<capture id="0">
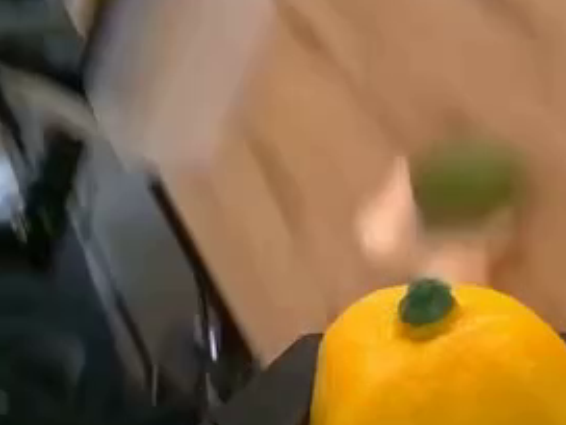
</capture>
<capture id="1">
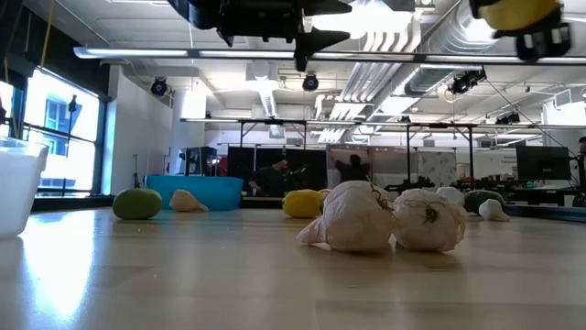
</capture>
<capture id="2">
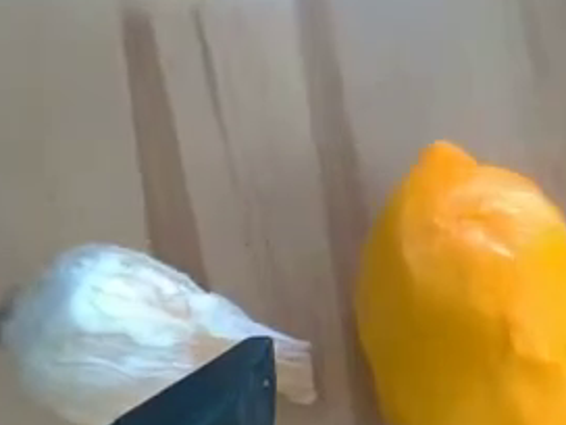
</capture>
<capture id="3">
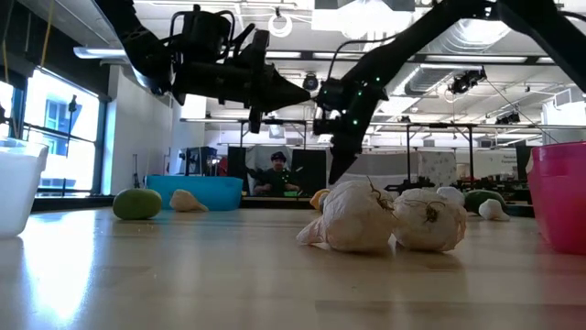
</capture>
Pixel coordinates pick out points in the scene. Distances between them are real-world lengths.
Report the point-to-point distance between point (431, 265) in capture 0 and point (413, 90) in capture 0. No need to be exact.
Somewhere around 12 cm.
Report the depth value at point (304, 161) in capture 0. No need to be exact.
That's 50 cm.
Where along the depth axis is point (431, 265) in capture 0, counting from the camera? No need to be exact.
It's 35 cm away.
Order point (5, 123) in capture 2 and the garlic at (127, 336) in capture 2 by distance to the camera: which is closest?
The nearer one is the garlic at (127, 336) in capture 2.
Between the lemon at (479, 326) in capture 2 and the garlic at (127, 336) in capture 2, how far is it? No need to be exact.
Best guess: 7 cm.
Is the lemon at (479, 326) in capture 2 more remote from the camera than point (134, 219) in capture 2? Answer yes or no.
no
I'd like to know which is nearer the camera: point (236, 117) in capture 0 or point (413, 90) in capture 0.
Point (413, 90) in capture 0 is closest.
